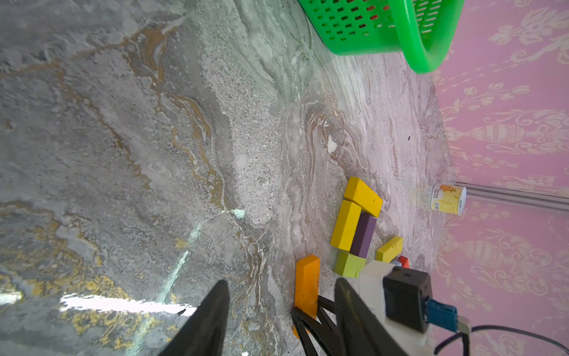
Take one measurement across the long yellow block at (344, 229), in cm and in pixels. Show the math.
Real size ≈ 6.0 cm
Opposite edges: (339, 248), (353, 202)
Size in the image = √((353 - 339)² + (248 - 202)²) = 48 px
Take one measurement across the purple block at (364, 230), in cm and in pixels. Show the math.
Real size ≈ 6.2 cm
Opposite edges: (357, 255), (369, 214)
Size in the image = √((369 - 357)² + (255 - 214)²) = 43 px
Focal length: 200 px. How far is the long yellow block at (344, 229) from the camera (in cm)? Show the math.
Distance = focal length × real size / size in the image = 200 × 6.0 / 48 = 25.0 cm
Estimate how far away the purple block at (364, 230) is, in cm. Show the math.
Distance = focal length × real size / size in the image = 200 × 6.2 / 43 = 28.8 cm
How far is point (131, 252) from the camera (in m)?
0.13
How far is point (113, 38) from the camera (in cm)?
11.1
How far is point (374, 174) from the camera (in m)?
0.33
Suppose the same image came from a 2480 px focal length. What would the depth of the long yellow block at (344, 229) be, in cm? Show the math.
Distance = focal length × real size / size in the image = 2480 × 6.0 / 48 = 310.0 cm
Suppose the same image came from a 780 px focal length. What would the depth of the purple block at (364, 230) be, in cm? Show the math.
Distance = focal length × real size / size in the image = 780 × 6.2 / 43 = 112.5 cm
